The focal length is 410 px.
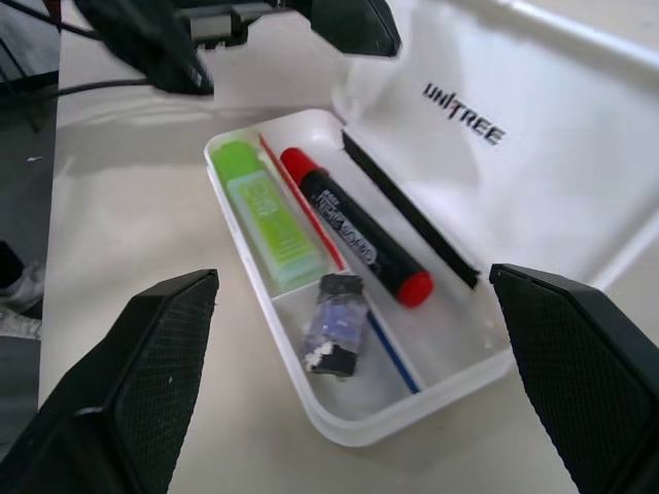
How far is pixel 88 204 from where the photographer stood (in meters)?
0.271

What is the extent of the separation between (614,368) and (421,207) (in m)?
0.146

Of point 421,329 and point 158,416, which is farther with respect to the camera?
point 421,329

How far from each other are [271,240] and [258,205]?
0.026 metres

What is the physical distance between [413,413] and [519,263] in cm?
6.9

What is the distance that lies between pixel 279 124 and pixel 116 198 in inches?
4.77

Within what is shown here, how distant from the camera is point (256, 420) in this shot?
0.511ft

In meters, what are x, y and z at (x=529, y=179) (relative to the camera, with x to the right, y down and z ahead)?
(0.075, -0.025, 0.148)

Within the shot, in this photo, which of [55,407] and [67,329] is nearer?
[55,407]

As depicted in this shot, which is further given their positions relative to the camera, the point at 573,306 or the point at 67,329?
the point at 67,329

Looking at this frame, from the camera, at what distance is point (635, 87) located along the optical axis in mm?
115

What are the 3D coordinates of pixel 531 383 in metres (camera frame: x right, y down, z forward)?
(0.042, 0.028, 0.083)

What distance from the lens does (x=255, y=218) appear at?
0.661 ft

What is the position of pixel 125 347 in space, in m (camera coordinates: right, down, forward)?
(-0.031, 0.016, 0.063)

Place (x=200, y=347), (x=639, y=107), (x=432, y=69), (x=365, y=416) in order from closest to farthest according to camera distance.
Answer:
(x=200, y=347) → (x=639, y=107) → (x=365, y=416) → (x=432, y=69)

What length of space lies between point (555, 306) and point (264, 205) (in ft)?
0.507

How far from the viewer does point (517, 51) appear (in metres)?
0.148

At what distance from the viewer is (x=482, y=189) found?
0.556 feet

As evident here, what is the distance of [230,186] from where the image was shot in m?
0.221

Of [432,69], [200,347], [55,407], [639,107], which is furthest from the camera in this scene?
[432,69]

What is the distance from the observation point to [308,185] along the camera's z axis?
216mm

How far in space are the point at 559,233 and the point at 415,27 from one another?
12.1 cm

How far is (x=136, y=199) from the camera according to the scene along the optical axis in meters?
0.270
